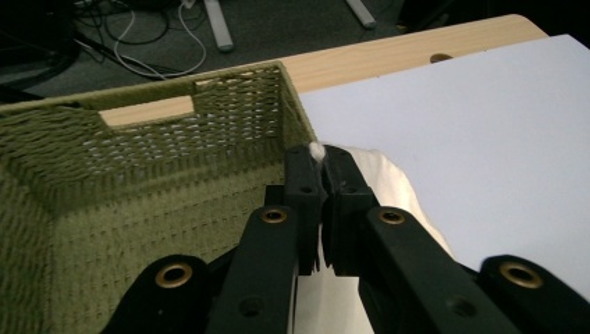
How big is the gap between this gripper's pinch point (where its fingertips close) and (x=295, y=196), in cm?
3.0

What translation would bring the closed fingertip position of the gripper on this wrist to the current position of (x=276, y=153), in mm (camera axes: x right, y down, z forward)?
(-32, -18, 248)

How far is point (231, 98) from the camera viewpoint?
0.295 meters

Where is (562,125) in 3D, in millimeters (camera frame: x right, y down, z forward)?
(379, -58, 424)

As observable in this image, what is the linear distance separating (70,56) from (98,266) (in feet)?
4.705

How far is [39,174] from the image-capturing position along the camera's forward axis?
0.953ft

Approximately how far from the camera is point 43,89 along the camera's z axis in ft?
4.026

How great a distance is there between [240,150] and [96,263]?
0.181 meters

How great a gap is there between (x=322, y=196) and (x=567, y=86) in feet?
1.886

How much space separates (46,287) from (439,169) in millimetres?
427

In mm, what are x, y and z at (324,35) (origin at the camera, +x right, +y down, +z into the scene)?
(150, -657, 1502)

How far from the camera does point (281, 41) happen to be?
1457 mm

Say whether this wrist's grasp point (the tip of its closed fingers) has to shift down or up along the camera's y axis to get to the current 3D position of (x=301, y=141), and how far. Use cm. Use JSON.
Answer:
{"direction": "up", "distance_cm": 2.5}

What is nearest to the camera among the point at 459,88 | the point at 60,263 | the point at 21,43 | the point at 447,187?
the point at 60,263

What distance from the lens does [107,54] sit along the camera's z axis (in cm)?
133.5

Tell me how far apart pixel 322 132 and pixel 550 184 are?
290mm

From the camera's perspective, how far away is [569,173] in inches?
15.08

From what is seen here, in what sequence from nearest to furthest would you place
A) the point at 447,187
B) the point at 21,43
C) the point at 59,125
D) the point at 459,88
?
the point at 59,125, the point at 447,187, the point at 459,88, the point at 21,43

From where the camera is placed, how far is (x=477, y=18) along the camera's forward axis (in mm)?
1281

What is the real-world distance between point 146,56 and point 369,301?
60.33 inches

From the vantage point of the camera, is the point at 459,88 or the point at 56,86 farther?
the point at 56,86

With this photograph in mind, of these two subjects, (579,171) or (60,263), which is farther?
(579,171)

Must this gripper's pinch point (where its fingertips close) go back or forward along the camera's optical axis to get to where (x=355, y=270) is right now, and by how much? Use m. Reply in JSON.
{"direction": "back", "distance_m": 0.025}

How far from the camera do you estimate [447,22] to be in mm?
1418

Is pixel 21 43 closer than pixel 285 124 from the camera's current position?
No

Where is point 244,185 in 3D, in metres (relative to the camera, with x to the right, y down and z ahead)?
(-0.056, 0.021, 0.336)

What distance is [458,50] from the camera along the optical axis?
52.7 cm
